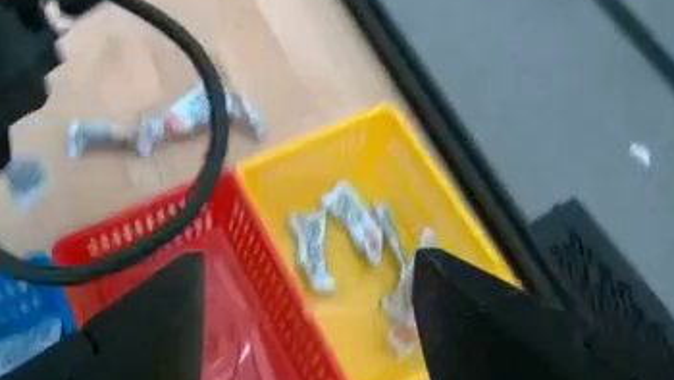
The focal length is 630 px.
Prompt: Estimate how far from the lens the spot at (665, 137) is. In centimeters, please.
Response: 160.0 cm.

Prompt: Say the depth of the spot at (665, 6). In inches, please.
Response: 70.8 in.

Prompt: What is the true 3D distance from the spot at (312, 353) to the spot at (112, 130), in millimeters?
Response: 209 mm.

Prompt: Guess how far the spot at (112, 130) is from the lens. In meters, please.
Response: 0.419 m.

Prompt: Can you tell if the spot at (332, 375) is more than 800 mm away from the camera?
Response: Nope.

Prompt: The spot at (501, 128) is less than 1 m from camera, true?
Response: Nope.

